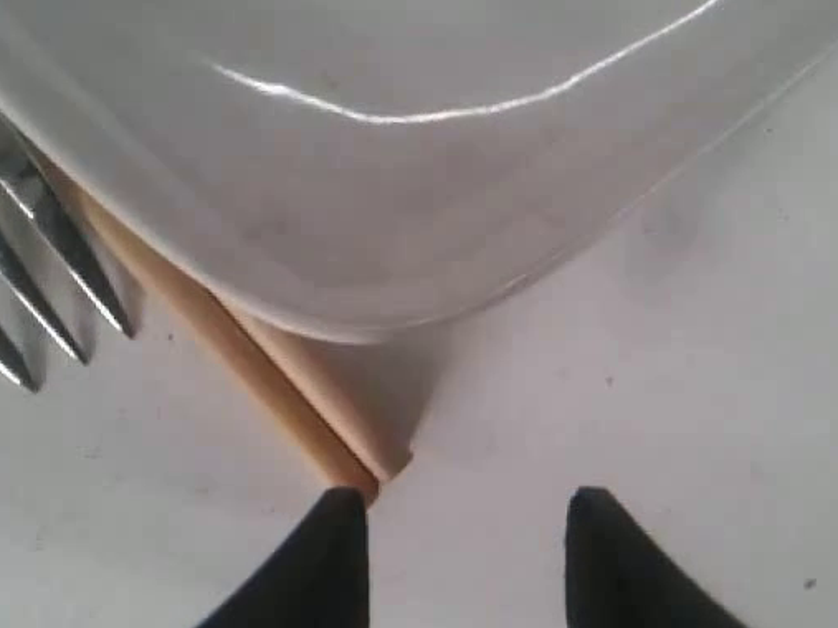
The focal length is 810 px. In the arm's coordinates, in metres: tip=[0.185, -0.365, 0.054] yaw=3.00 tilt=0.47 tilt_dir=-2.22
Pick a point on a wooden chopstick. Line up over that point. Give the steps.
Wooden chopstick: pixel (185, 296)
Going straight down, the gripper lands at: (432, 517)
Offset right in the image ≈ -0.043 m
Offset up in the image ≈ 0.037 m
Image right, in the arm's axes = (cos(yaw), sin(yaw)) = (cos(3.00), sin(3.00)) = (-0.990, 0.141)
Image up, in the arm's axes = (-sin(yaw), cos(yaw)) = (-0.141, -0.990)
Move = offset right · image right + offset up · image up = -0.043 · (-0.990, 0.141) + 0.037 · (-0.141, -0.990) = (0.037, -0.043) m
Target = tip + move = (0.185, -0.365) + (0.037, -0.043) = (0.222, -0.408) m
Distance to move = √(0.037² + (-0.043)²) = 0.057 m
Lined up before moving (within 0.02 m)? 0.057 ≥ 0.02, so no
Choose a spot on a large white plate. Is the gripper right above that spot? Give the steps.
Large white plate: pixel (362, 151)
Going straight down, the gripper lands at: (432, 517)
Offset right in the image ≈ -0.014 m
Offset up in the image ≈ 0.064 m
Image right, in the arm's axes = (cos(yaw), sin(yaw)) = (cos(3.00), sin(3.00)) = (-0.990, 0.141)
Image up, in the arm's axes = (-sin(yaw), cos(yaw)) = (-0.141, -0.990)
Move = offset right · image right + offset up · image up = -0.014 · (-0.990, 0.141) + 0.064 · (-0.141, -0.990) = (0.005, -0.065) m
Target = tip + move = (0.185, -0.365) + (0.005, -0.065) = (0.190, -0.430) m
Distance to move = √(0.005² + (-0.065)²) = 0.065 m
Lined up (within 0.02 m)? 0.065 ≥ 0.02, so no
